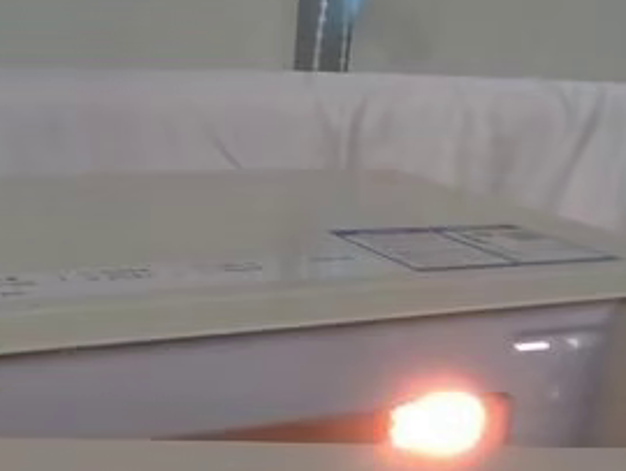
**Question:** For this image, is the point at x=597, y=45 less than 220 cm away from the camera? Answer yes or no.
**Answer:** yes

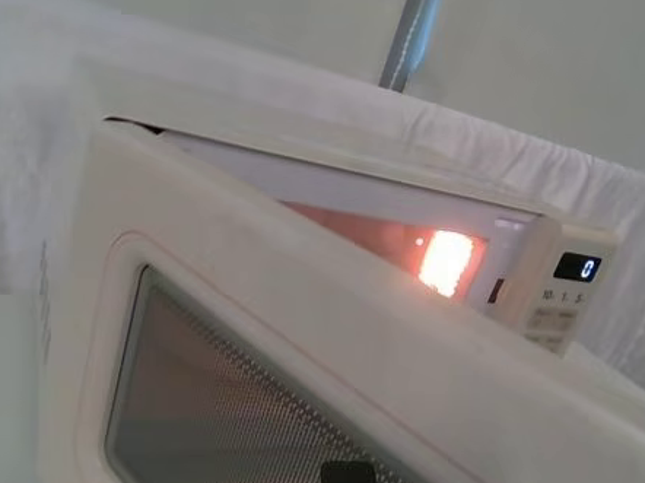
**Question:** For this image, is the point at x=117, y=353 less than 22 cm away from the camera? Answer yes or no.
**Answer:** no

